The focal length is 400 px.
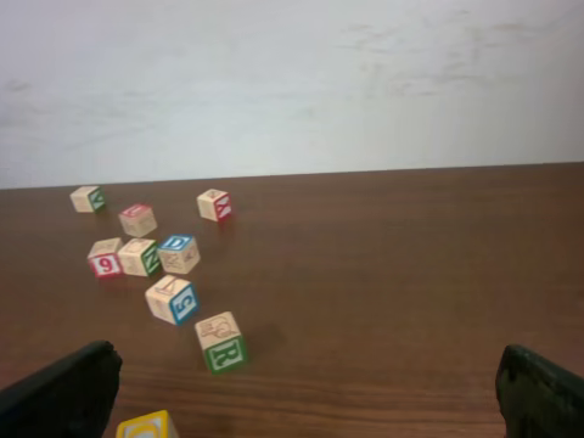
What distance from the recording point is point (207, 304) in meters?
0.382

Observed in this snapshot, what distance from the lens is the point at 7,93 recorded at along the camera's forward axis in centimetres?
64.4

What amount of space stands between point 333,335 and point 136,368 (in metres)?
0.162

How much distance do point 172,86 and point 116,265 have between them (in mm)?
296

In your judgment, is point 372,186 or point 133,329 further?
point 372,186

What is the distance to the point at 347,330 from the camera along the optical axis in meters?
0.331

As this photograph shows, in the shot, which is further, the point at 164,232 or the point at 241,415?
the point at 164,232

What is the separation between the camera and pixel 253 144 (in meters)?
0.625

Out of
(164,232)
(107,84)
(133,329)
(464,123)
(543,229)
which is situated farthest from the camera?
(107,84)

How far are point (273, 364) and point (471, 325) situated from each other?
164mm

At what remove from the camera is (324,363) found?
0.995 feet

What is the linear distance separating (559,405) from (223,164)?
614 millimetres

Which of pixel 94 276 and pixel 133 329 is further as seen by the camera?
pixel 94 276

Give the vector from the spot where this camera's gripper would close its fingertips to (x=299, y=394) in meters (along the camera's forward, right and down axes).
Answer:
(0.188, 0.003, 0.091)

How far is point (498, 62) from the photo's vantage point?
509 millimetres

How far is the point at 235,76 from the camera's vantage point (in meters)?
0.576

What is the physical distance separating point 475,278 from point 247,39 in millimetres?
426

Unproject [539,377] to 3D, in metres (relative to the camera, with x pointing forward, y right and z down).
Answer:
(0.077, 0.050, 0.032)

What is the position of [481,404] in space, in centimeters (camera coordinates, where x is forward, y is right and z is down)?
(25.6, 12.6, 12.3)

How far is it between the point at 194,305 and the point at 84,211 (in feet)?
1.099

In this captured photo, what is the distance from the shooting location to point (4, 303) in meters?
0.424

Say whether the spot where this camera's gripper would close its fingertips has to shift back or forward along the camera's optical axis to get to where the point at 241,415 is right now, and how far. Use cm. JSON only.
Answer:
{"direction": "forward", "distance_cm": 17.9}

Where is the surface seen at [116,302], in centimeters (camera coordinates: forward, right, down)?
(40.2, -17.6, 8.4)

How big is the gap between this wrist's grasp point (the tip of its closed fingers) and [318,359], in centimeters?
22.7

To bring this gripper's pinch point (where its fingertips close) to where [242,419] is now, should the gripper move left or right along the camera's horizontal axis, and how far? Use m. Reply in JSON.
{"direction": "left", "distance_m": 0.037}

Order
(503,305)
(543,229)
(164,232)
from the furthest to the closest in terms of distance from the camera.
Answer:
(164,232) > (543,229) > (503,305)

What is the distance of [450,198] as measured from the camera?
50.8 centimetres
